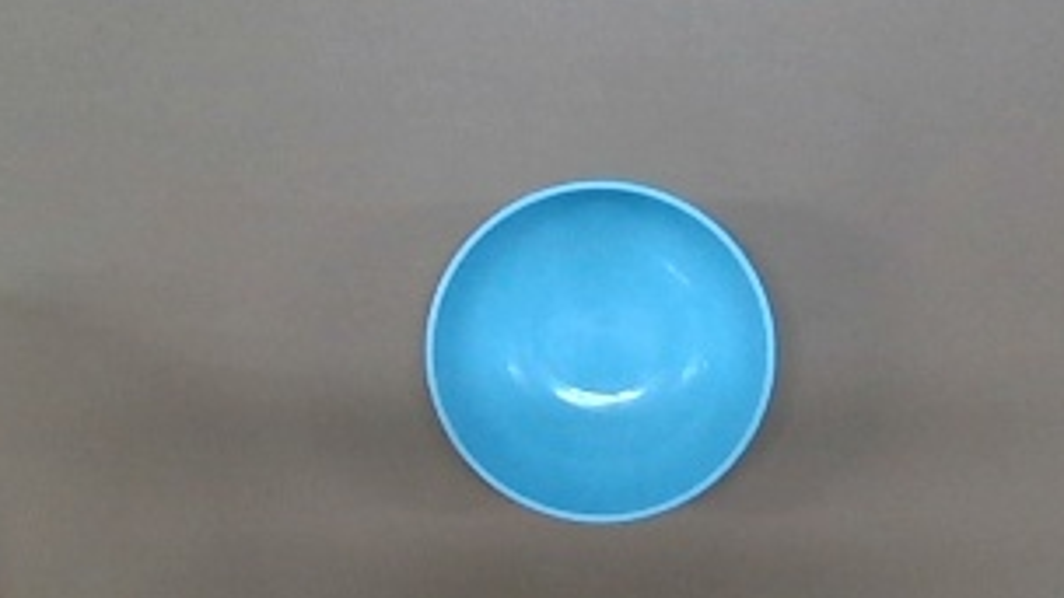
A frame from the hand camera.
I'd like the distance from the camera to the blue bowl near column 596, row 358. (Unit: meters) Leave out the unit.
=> 0.562
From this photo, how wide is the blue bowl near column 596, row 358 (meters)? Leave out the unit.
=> 0.136
